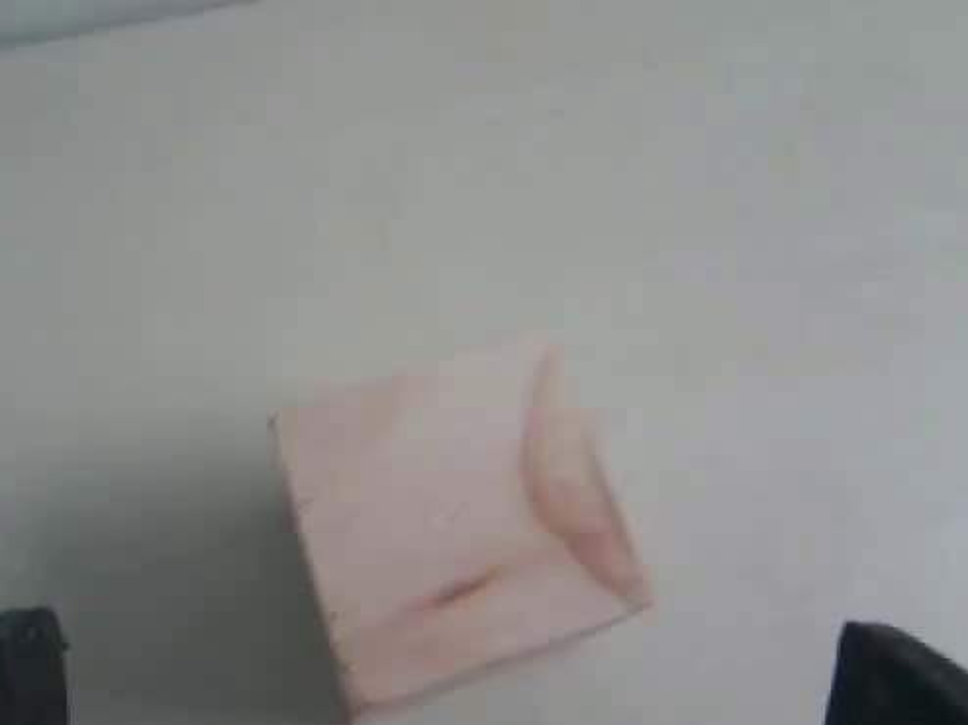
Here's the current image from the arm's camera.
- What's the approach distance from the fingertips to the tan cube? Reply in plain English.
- Looks like 0.067 meters.
